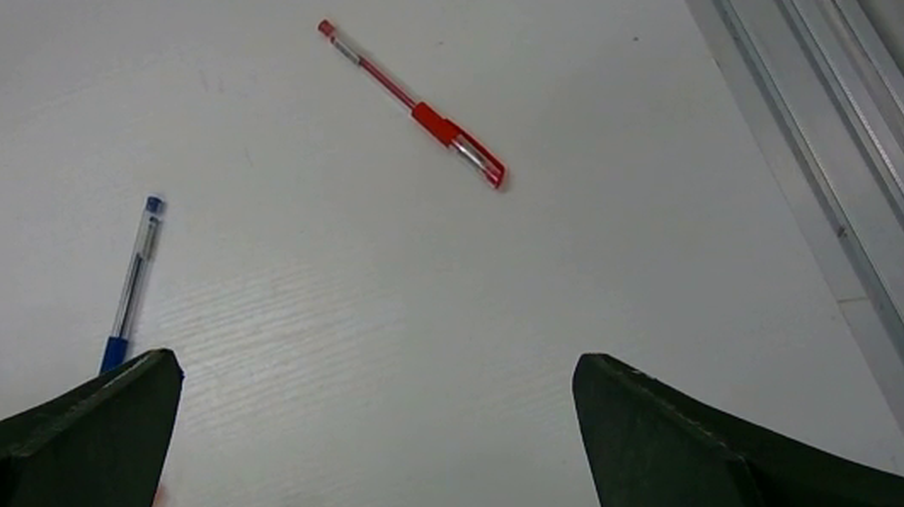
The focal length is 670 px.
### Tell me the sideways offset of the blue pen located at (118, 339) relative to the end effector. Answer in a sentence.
Measured sideways from the fingers, the position of the blue pen located at (118, 339) is 0.142 meters to the left.

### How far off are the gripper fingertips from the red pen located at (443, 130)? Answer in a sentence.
The separation between the fingertips and the red pen located at (443, 130) measures 0.239 meters.

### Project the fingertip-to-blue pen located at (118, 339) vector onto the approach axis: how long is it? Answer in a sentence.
The forward offset of the blue pen located at (118, 339) from the gripper's fingertips along the gripper's axis is 0.133 meters.

